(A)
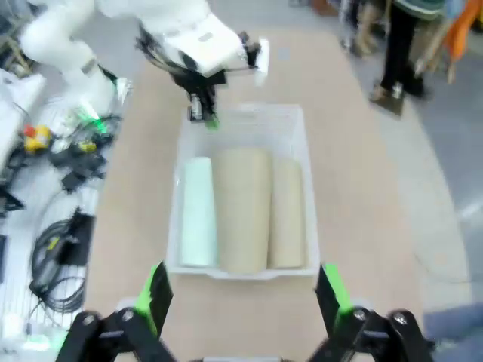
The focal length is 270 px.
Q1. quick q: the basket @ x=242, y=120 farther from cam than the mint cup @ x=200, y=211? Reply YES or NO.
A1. YES

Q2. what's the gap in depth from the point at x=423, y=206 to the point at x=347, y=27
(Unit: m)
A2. roughly 0.84 m

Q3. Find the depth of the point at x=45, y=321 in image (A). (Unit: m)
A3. roughly 0.49 m

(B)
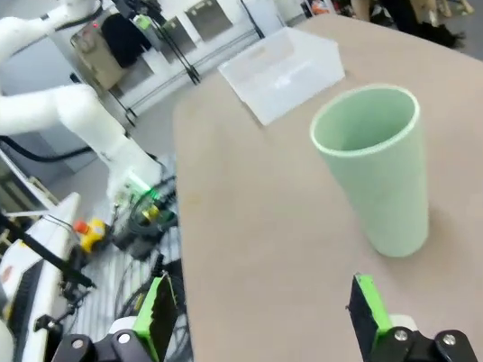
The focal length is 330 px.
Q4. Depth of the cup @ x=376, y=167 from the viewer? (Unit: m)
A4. roughly 0.21 m

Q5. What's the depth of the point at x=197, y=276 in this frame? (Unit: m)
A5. roughly 0.43 m

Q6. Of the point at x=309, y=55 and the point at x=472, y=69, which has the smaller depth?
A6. the point at x=472, y=69

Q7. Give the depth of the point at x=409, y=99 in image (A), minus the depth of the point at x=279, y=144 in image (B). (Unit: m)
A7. 1.20 m

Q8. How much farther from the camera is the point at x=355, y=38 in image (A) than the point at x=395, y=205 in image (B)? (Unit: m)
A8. 1.73 m

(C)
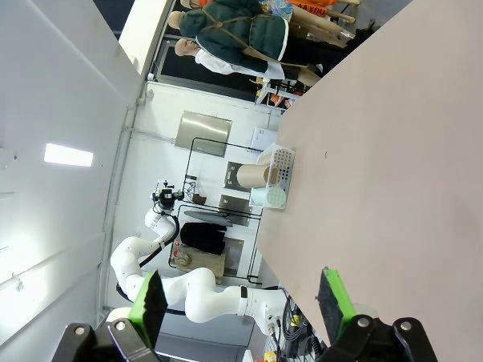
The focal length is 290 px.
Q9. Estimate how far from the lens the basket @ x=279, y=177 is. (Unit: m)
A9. roughly 0.91 m

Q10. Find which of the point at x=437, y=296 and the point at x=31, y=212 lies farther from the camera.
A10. the point at x=31, y=212

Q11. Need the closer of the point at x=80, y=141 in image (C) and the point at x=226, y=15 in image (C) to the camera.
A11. the point at x=226, y=15 in image (C)

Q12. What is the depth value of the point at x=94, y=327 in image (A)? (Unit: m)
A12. roughly 0.08 m

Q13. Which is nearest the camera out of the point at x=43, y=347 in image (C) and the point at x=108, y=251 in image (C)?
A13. the point at x=43, y=347 in image (C)

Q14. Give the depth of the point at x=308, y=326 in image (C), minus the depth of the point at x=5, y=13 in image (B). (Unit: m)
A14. -2.15 m

